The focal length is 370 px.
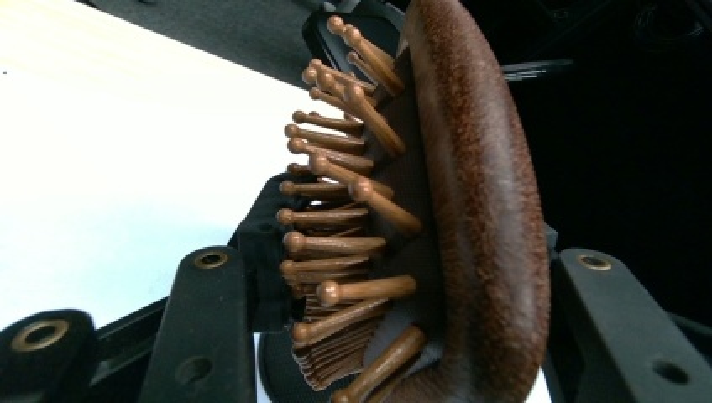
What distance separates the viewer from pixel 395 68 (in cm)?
8.7

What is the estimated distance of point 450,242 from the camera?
5.8 centimetres

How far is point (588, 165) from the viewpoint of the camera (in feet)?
3.701

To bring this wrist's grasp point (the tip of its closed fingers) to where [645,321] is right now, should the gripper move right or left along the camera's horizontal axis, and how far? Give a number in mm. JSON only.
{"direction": "right", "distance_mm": 38}

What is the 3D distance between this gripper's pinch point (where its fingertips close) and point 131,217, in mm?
178

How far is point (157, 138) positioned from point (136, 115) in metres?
0.021

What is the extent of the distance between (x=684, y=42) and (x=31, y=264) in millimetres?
1365

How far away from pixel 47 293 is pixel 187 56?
22.6 centimetres

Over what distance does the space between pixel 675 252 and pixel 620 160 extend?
0.289 meters

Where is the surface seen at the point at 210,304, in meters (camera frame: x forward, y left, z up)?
(0.063, 0.025, -0.018)

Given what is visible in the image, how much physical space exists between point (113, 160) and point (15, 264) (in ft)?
0.249

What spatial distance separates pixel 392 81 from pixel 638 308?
0.065 meters

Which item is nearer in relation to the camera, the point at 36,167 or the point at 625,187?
the point at 36,167

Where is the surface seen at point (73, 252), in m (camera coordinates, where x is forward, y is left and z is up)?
(0.191, 0.149, -0.027)

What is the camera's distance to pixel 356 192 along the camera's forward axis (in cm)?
7.3

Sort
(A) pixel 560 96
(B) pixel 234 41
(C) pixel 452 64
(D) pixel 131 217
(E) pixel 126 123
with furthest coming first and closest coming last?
(B) pixel 234 41 > (A) pixel 560 96 > (E) pixel 126 123 > (D) pixel 131 217 > (C) pixel 452 64

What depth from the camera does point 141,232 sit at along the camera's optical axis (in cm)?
21.6

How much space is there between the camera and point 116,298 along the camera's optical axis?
0.194 meters

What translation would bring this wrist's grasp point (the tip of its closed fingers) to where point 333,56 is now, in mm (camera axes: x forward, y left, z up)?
(739, 63, 342)

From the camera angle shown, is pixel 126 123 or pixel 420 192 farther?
pixel 126 123

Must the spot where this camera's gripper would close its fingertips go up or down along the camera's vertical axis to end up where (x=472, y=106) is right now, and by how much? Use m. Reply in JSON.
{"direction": "up", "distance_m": 0.018}

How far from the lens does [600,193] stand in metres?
1.100

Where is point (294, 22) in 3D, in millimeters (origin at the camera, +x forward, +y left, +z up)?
(1593, 268, 786)

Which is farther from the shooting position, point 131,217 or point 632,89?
point 632,89

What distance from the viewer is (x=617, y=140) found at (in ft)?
3.534

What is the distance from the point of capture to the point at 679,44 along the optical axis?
0.965 metres

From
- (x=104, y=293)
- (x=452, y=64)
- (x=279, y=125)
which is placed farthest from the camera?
(x=279, y=125)
